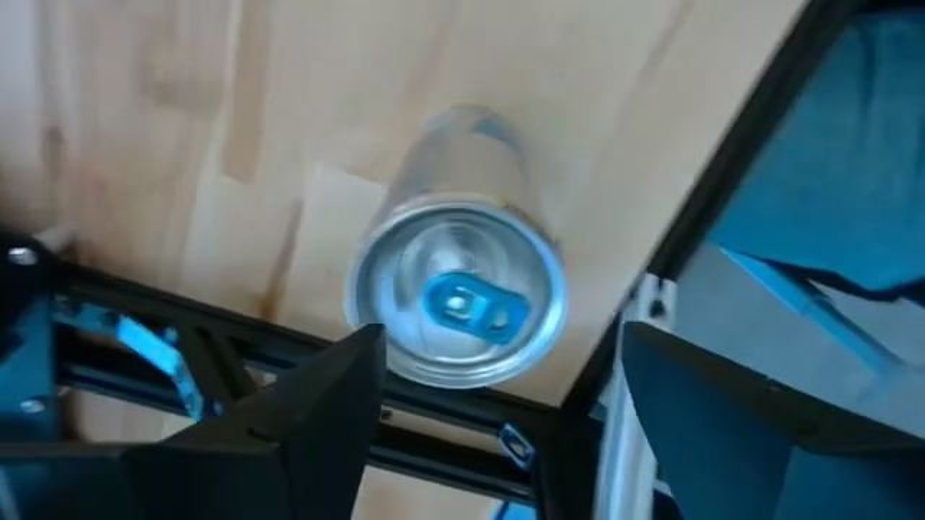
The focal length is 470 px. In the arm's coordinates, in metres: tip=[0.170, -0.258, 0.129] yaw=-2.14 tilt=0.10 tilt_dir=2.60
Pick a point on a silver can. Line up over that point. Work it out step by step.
Silver can: at (458, 293)
Going straight down, the gripper lands at: (508, 339)
Gap right in the image ≈ -0.012 m
Gap up in the image ≈ 0.013 m
Image right, in the arm's axes = (cos(yaw), sin(yaw)) = (cos(-2.14), sin(-2.14)) = (-0.539, -0.842)
Image up, in the arm's axes = (-sin(yaw), cos(yaw)) = (0.842, -0.539)
Move = gap right × image right + gap up × image up = -0.012 × (-0.539, -0.842) + 0.013 × (0.842, -0.539) = (0.017, 0.003) m
New position = tip + move = (0.170, -0.258) + (0.017, 0.003) = (0.187, -0.255) m
Length of the move = √(0.017² + 0.003²) = 0.017 m
Lined up already (within 0.02 m)? 0.017 < 0.02, so yes
